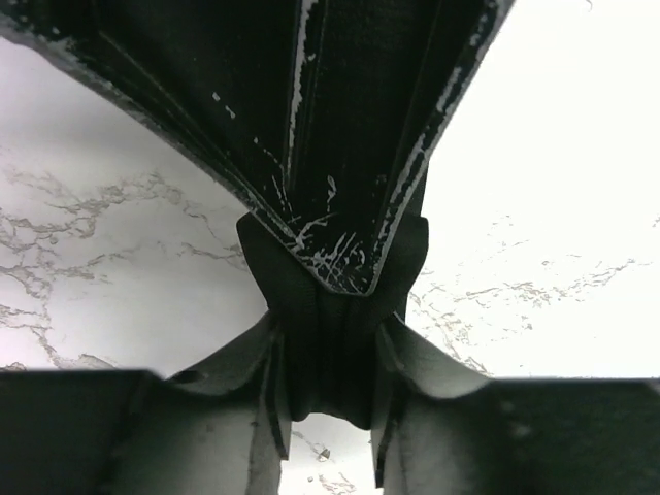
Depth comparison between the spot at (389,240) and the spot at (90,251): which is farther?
Comparing the spot at (389,240) with the spot at (90,251), the object at greater depth is the spot at (90,251).
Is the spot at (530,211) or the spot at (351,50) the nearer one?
Out of the spot at (530,211) and the spot at (351,50), closest to the camera is the spot at (351,50).
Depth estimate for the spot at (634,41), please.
The image puts the spot at (634,41) at a depth of 0.146 m.
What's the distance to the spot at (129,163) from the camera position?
The range from the camera to the spot at (129,163) is 0.141 m.
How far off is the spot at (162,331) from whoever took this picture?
From the look of it, the spot at (162,331) is 0.158 m from the camera.
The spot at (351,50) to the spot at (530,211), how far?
The 3D distance between the spot at (351,50) and the spot at (530,211) comes to 0.121 m.
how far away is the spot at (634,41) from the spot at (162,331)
The straight-line distance between the spot at (162,331) and the spot at (634,41) is 0.207 m.
